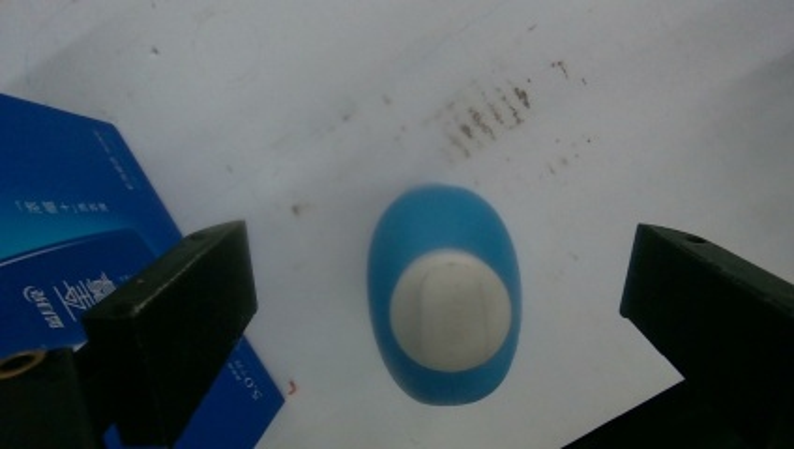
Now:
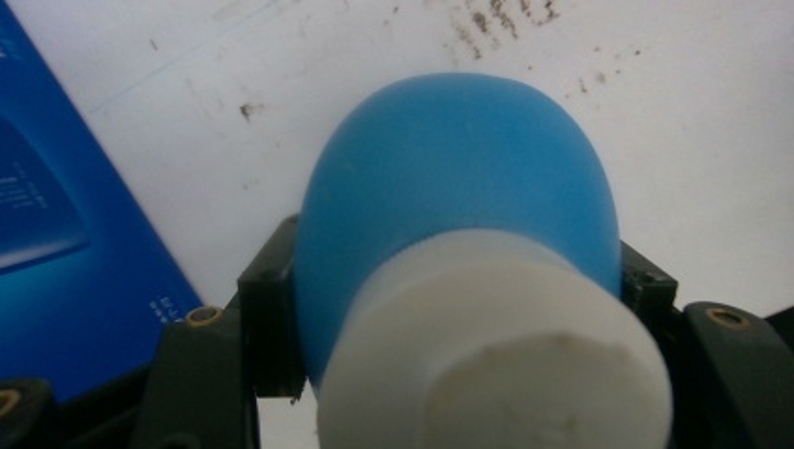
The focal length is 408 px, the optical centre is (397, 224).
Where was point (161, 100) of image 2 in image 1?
[234, 207]
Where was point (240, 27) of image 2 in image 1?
[291, 151]
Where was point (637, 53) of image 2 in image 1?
[589, 140]
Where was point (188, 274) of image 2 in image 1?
[252, 342]
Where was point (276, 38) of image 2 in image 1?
[317, 156]
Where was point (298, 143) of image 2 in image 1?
[336, 230]
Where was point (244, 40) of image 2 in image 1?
[294, 160]
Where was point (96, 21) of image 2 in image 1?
[190, 157]
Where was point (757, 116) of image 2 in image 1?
[694, 178]
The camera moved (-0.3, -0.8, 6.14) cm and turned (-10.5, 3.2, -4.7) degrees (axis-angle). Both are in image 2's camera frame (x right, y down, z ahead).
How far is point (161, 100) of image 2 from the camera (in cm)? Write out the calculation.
Match in image 1: (234, 207)
Lens distortion: small
Corrected for the turn = (234, 207) rotated by (10.5, -3.2, 4.7) degrees = (207, 114)
Shift in x = 207 - 161 = 46 px
Pixels from centre = 207 - 397 = -190 px
Depth = (focal length * move right - pixels from centre * move ahead) / shift = (408 * (-0.3) - (-190) * 6.14) / 46 = (-122.4 - (-1166.6)) / 46 = 1044.2 / 46 = 22.7 cm
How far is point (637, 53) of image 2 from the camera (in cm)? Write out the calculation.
Match in image 1: (589, 140)
Lens distortion: small
Corrected for the turn = (589, 140) rotated by (10.5, -3.2, 4.7) degrees = (580, 77)
Shift in x = 580 - 637 = -57 px
Pixels from centre = 580 - 397 = 183 px
Depth = (focal length * move right - pixels from centre * move ahead) / shift = (408 * (-0.3) - 183 * 6.14) / (-57) = (-122.4 - 1123.62) / (-57) = -1246.02 / (-57) = 21.9 cm
